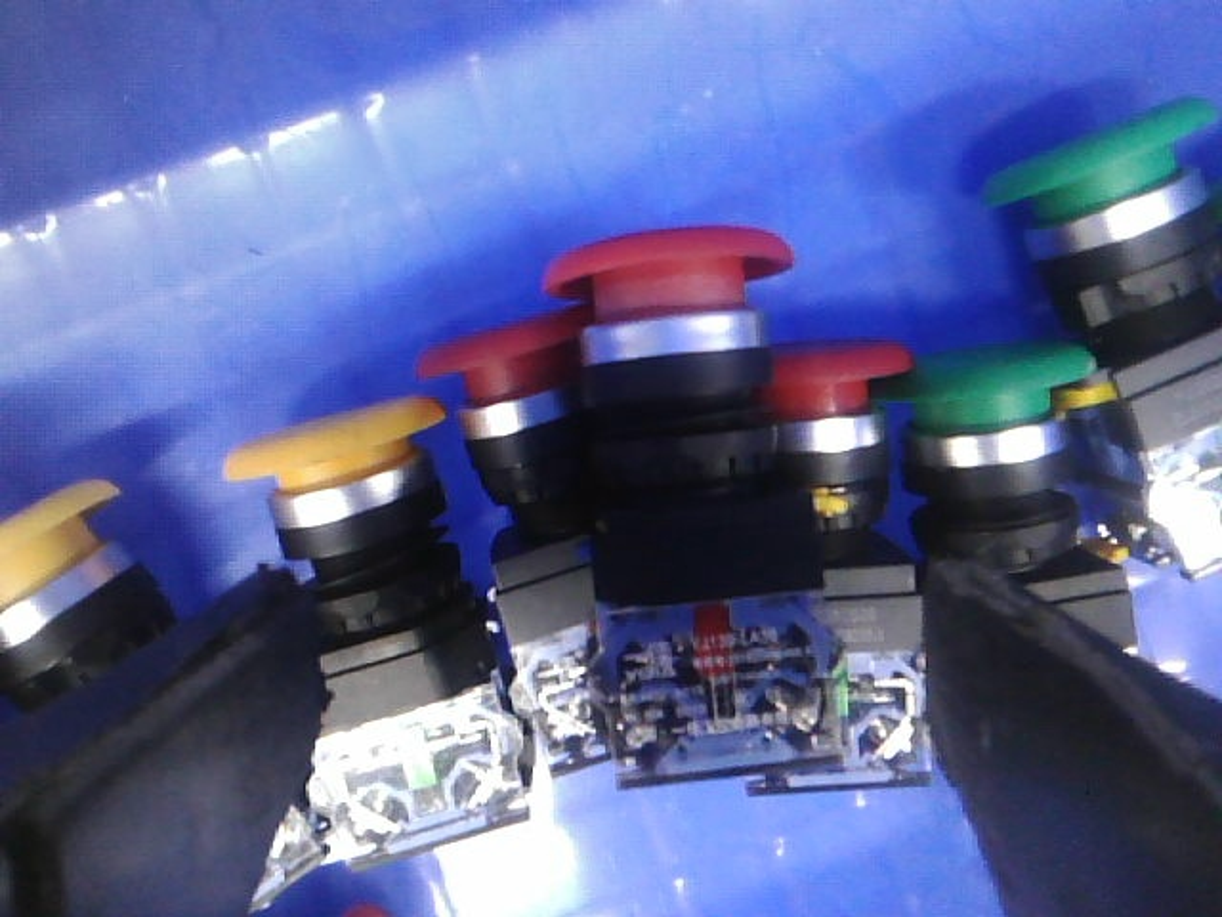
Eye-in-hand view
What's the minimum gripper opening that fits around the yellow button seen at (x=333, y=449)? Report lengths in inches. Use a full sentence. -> The true width of the yellow button seen at (x=333, y=449) is 0.4 in.
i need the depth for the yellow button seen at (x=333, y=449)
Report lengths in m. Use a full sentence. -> The yellow button seen at (x=333, y=449) lies at roughly 0.148 m from the camera.
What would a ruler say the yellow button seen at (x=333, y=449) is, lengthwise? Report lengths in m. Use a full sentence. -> In real life, the yellow button seen at (x=333, y=449) is about 0.034 m long.
